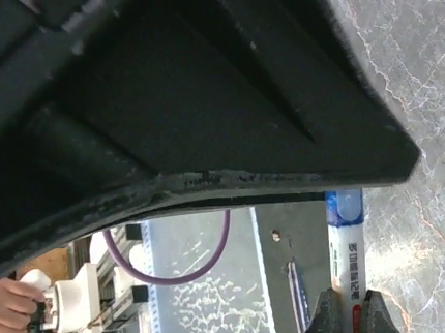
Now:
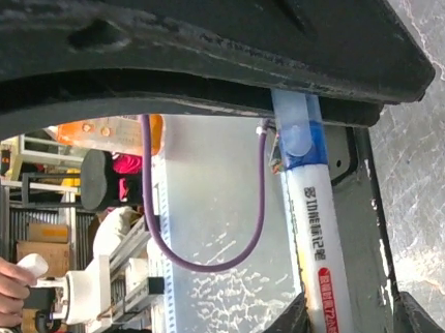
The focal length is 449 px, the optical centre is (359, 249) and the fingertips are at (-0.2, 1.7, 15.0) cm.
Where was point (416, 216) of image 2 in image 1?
[369, 227]
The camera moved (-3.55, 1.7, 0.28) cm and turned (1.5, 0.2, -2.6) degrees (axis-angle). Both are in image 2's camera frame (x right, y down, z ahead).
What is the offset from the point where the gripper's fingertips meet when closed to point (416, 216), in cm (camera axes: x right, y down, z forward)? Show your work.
In image 1: (369, 227)
Lens distortion: small
With the camera's turn undone = (369, 227) rotated by (-1.5, -0.2, 2.6) degrees = (368, 239)
Disparity in x = 368 - 416 = -48 px
Pixels from centre = 368 - 359 = 9 px
Depth = (focal length * move right - pixels from centre * move ahead) / disparity = (449 * (-3.55) - 9 * 0.28) / (-48) = (-1593.95 - 2.52) / (-48) = -1596.47 / (-48) = 33.3 cm
Right of the camera = (x - centre x) * depth / focal length = (416 - 359) * 33.3 / 449 = 4.2 cm
Down from the camera = (y - centre y) * depth / focal length = (216 - 249) * 33.3 / 449 = -2.4 cm
Offset = (right, down, depth) - fingertips = (4.2, -2.4, 33.3) - (-0.2, 1.7, 15.0) = (4.4, -4.1, 18.3) cm
Would the fingertips close on that exact spot? no
